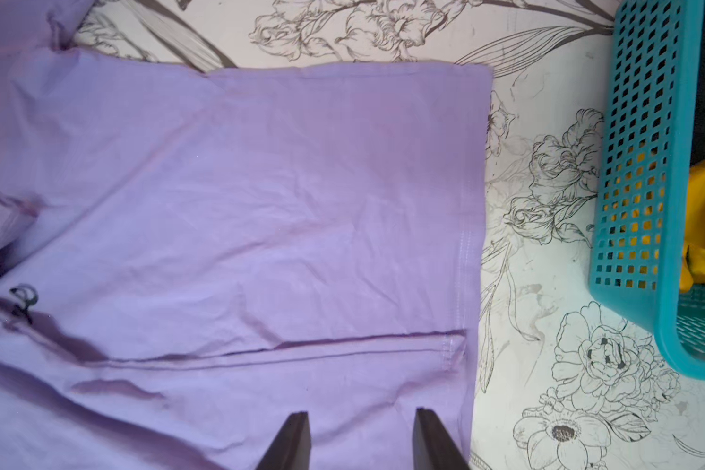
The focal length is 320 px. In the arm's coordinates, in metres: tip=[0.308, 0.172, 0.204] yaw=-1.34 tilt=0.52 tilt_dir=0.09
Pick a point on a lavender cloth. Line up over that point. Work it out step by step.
Lavender cloth: pixel (245, 255)
Spot straight below the gripper: (346, 321)
Error right in the picture ≈ -0.090 m
Error up in the picture ≈ 0.054 m
Picture right, in the arm's axes = (cos(yaw), sin(yaw)) = (cos(-1.34), sin(-1.34)) = (0.229, -0.973)
Picture up, in the arm's axes = (-sin(yaw), cos(yaw)) = (0.973, 0.229)
Move = error right · picture right + error up · picture up = -0.090 · (0.229, -0.973) + 0.054 · (0.973, 0.229) = (0.032, 0.100) m
New position = tip + move = (0.308, 0.172) + (0.032, 0.100) = (0.340, 0.272) m
Distance to move = √(0.032² + 0.100²) = 0.105 m
Already lined up (within 0.02 m)? 0.105 ≥ 0.02, so no
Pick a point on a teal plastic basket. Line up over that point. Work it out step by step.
Teal plastic basket: pixel (642, 274)
Spot straight below the gripper: (346, 321)
Error right in the picture ≈ 0.221 m
Error up in the picture ≈ 0.041 m
Picture right, in the arm's axes = (cos(yaw), sin(yaw)) = (cos(-1.34), sin(-1.34)) = (0.229, -0.973)
Picture up, in the arm's axes = (-sin(yaw), cos(yaw)) = (0.973, 0.229)
Move = error right · picture right + error up · picture up = 0.221 · (0.229, -0.973) + 0.041 · (0.973, 0.229) = (0.091, -0.206) m
New position = tip + move = (0.308, 0.172) + (0.091, -0.206) = (0.399, -0.034) m
Distance to move = √(0.091² + (-0.206)²) = 0.225 m
Already lined up (within 0.02 m)? 0.225 ≥ 0.02, so no
